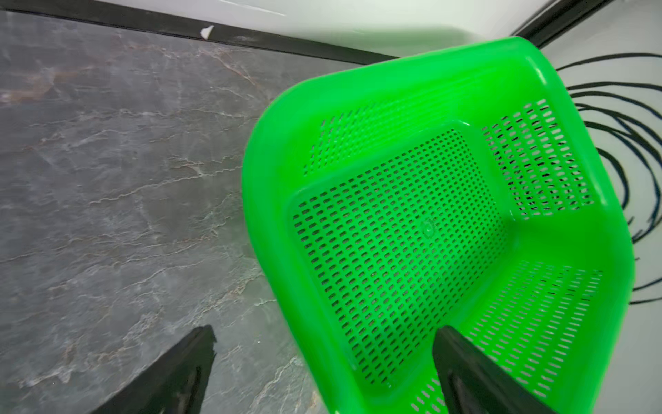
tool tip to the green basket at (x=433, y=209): 9 inches
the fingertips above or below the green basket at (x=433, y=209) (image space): below
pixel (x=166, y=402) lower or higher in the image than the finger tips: lower
